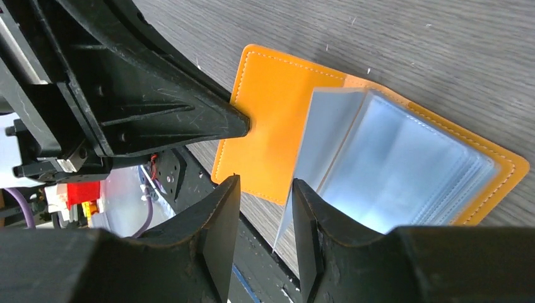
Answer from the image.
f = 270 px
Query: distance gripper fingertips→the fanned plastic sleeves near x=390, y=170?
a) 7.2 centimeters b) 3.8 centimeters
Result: a)
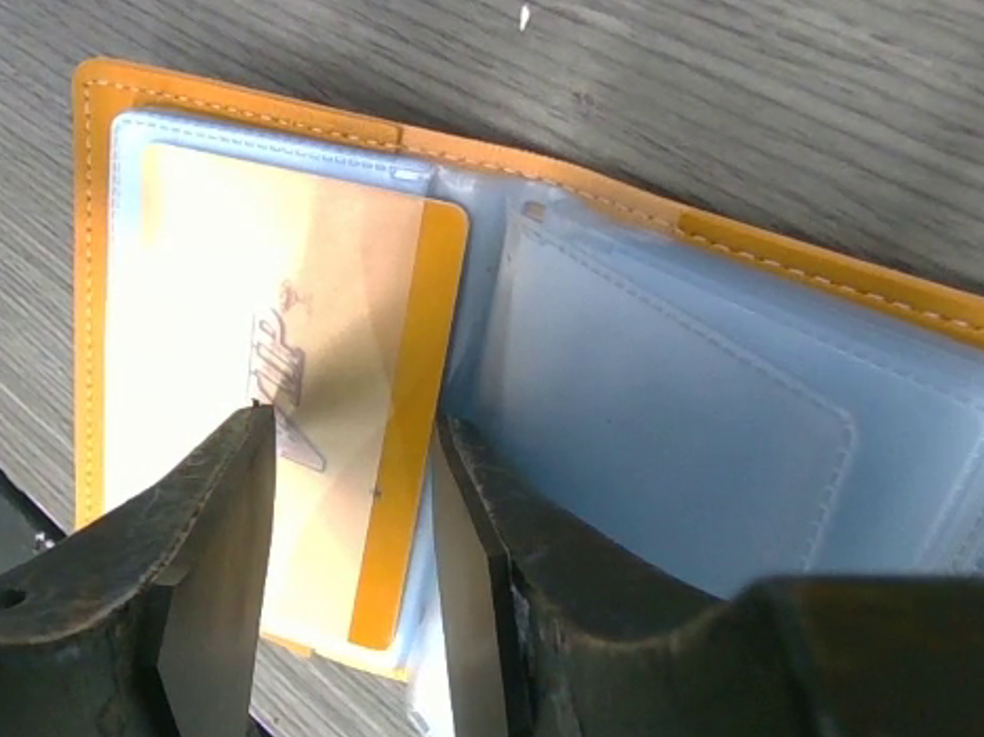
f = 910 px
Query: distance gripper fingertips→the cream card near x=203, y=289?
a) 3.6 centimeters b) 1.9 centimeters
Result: a)
